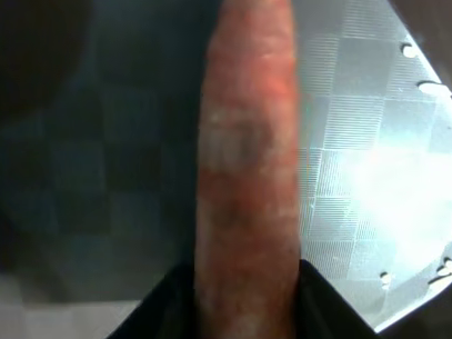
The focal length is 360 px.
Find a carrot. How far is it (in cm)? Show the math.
Location: (249, 205)
Edges: (199, 151), (297, 151)
Size in pixels = 297 - 199 = 98 px
Real size ~ 2.0 cm
Depth = focal length * real size / size in pixels = 360 * 2.0 / 98 = 7.3 cm
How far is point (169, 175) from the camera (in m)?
0.08
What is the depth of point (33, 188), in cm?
8.3
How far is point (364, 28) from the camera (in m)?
0.07
